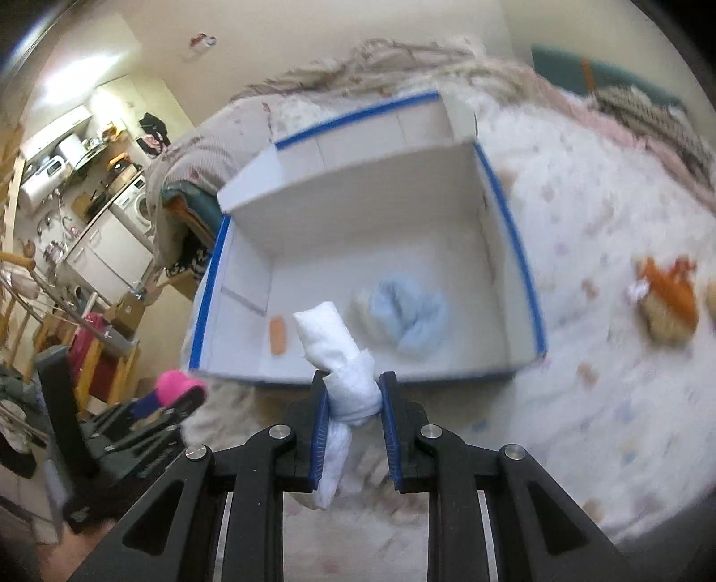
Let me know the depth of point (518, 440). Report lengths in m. 0.21 m, roughly.
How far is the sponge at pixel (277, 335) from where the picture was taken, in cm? It's 37 cm away.
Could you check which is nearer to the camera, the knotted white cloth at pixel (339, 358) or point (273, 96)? Going with the knotted white cloth at pixel (339, 358).
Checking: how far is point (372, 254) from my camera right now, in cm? Roughly 37 cm from the viewpoint.
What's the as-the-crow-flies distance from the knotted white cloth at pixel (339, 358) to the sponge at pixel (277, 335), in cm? Just about 28 cm.
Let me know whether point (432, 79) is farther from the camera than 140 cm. no
